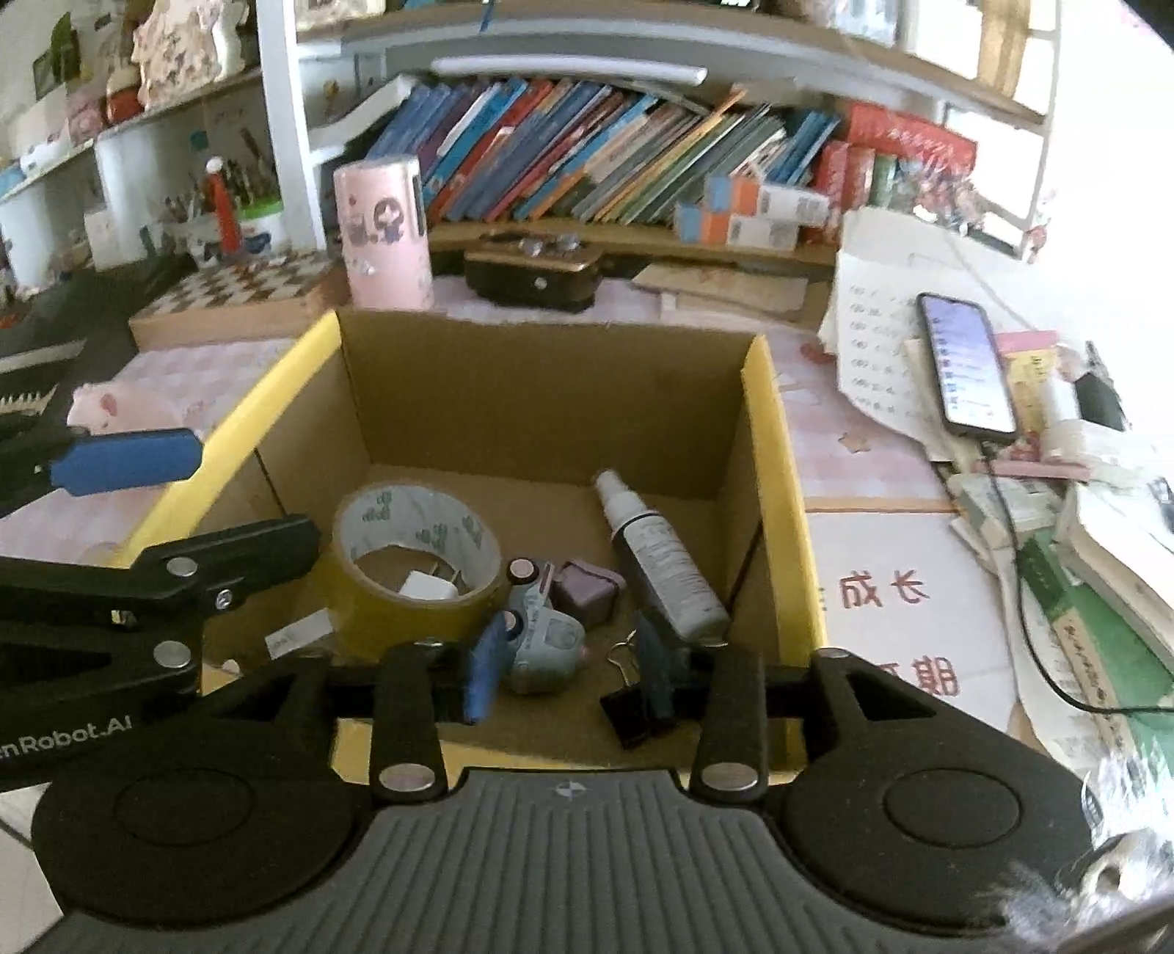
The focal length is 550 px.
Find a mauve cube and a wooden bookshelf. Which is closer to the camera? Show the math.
Mauve cube: at (588, 591), depth ≈ 24.6 cm
Wooden bookshelf: at (661, 243), depth ≈ 59.5 cm
Compare the depths: 24.6 < 59.5
Closer to the camera: mauve cube
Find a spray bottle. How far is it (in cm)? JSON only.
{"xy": [661, 558], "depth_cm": 26.4}
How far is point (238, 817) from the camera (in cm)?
4.3
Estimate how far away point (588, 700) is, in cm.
24.1
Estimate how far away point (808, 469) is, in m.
0.362
